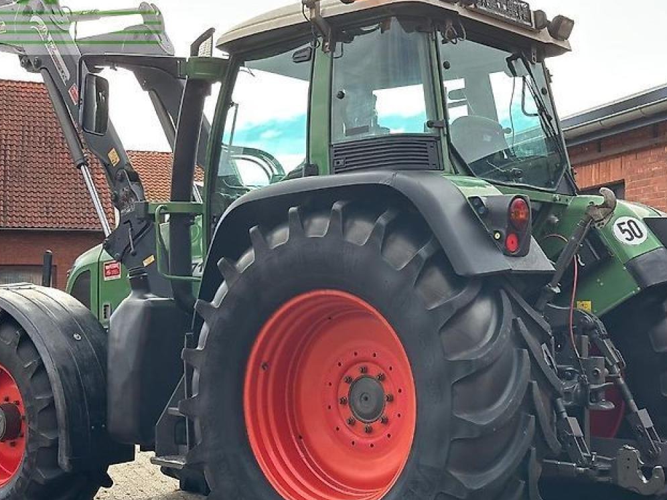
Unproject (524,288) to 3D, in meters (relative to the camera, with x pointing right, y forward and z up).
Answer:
(0.75, 4.17, -0.15)

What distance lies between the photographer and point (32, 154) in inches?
1201

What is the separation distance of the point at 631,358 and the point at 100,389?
270 cm

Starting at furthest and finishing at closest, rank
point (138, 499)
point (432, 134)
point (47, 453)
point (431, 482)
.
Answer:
point (138, 499)
point (47, 453)
point (432, 134)
point (431, 482)

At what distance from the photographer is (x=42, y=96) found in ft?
106

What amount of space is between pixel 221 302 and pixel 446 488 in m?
1.34

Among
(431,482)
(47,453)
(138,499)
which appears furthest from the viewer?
(138,499)

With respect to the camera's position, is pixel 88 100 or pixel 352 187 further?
pixel 88 100

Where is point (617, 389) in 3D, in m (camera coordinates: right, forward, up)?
(1.30, 4.85, -0.64)

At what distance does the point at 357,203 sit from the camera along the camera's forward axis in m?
4.29

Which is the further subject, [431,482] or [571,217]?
[571,217]

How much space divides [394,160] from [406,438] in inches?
47.0

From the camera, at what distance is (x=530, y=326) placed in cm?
401

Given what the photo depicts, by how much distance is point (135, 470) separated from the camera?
8.08 metres

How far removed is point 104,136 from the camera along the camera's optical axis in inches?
250

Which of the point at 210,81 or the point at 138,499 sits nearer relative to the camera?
the point at 210,81

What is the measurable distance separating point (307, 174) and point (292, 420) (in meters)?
1.13

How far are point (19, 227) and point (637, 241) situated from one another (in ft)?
88.0

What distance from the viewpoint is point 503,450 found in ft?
12.5

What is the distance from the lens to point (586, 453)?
4094mm

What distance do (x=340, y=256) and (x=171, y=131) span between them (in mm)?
2943

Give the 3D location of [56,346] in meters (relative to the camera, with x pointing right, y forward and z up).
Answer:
(-1.46, 5.54, -0.51)

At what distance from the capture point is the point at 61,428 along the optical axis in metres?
5.38
